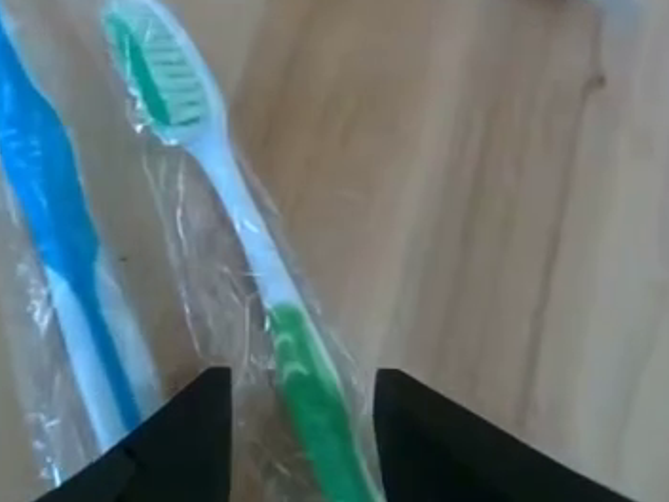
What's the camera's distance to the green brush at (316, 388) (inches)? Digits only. 4.7
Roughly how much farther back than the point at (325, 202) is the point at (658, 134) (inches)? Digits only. 1.1
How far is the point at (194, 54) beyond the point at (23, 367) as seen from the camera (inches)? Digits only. 0.9
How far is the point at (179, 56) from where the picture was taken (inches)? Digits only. 5.0
